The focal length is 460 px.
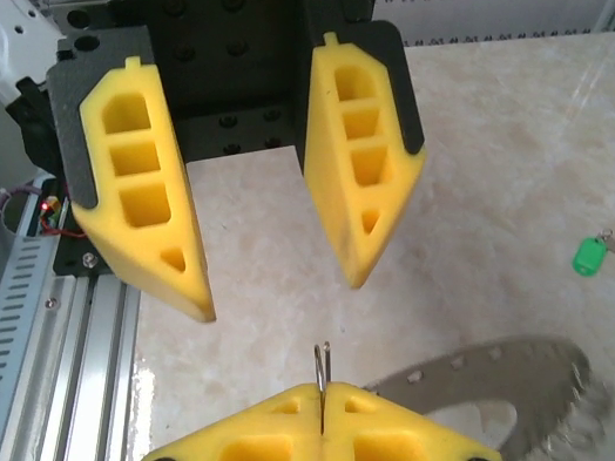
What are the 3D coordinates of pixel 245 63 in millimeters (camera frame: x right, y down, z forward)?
(-20, -53, 148)

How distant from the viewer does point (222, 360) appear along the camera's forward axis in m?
0.380

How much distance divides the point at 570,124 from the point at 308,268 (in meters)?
0.387

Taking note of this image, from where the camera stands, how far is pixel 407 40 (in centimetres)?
74.5

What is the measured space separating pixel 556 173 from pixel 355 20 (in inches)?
18.28

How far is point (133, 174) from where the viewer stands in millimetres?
117

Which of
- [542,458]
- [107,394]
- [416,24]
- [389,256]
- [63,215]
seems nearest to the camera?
[542,458]

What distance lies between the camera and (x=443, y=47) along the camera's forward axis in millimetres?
676

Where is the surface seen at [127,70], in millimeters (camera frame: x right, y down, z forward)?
(-45, -40, 116)

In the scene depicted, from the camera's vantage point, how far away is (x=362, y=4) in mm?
132

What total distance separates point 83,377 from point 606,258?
48.2 centimetres

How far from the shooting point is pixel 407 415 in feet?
0.248

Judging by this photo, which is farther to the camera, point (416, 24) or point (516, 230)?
point (416, 24)

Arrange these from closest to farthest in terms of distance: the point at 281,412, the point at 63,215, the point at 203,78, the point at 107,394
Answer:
the point at 281,412 < the point at 203,78 < the point at 107,394 < the point at 63,215

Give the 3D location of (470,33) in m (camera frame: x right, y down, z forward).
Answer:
(0.267, -0.324, 0.748)

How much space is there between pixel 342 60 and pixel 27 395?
375 mm

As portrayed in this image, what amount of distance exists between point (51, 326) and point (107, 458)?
130mm

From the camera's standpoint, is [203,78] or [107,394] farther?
[107,394]

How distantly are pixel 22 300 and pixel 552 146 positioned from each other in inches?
22.92

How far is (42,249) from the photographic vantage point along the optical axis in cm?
45.4

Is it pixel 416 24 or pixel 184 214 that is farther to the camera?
pixel 416 24

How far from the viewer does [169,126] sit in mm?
115

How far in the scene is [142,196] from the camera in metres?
0.112
